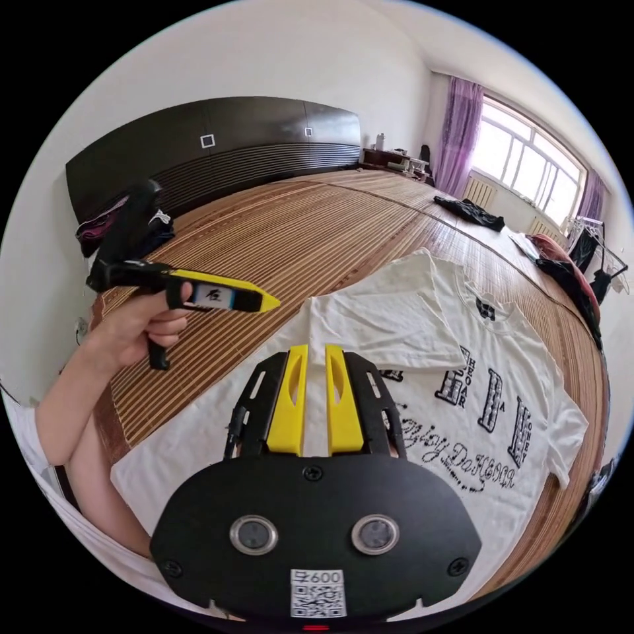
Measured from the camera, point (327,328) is 30.5 centimetres away.
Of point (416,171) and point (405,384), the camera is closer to point (405,384).
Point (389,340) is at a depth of 28.8 centimetres.
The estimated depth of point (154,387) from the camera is 24.4 centimetres.
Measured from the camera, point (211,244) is 49.6 centimetres away.
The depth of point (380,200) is 73.5 centimetres.
